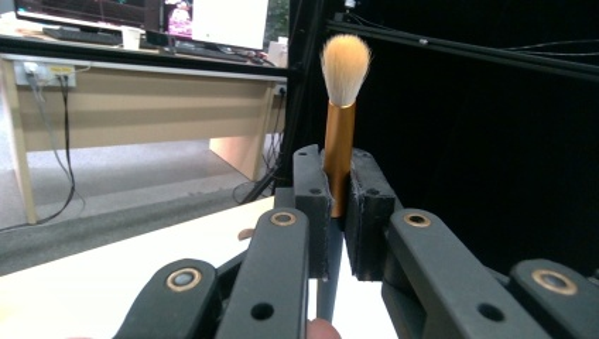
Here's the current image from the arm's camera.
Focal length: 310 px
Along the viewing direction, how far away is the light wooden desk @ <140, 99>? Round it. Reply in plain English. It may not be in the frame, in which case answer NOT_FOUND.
The camera is 1.41 m from the light wooden desk @ <140, 99>.
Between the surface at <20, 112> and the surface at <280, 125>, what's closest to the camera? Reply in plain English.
Should be the surface at <20, 112>.
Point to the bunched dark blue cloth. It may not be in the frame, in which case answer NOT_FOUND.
NOT_FOUND
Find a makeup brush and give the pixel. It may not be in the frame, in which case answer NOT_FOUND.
<341, 112>
